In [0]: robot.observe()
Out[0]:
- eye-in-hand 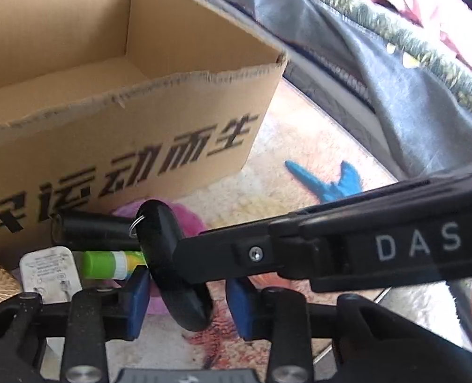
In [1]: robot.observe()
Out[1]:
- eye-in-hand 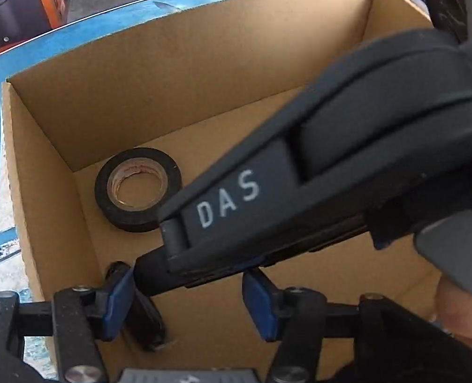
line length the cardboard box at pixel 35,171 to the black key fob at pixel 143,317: 111 mm
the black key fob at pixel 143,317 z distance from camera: 205 mm
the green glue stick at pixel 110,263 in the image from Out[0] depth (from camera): 173 mm
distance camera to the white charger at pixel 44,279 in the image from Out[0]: 146 mm
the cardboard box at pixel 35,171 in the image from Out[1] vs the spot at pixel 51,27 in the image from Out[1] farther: the spot at pixel 51,27 in the image from Out[1]
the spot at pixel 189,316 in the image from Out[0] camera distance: 139 mm
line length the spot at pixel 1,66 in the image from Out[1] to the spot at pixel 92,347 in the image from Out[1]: 420 mm
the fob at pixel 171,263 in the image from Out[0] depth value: 138 mm
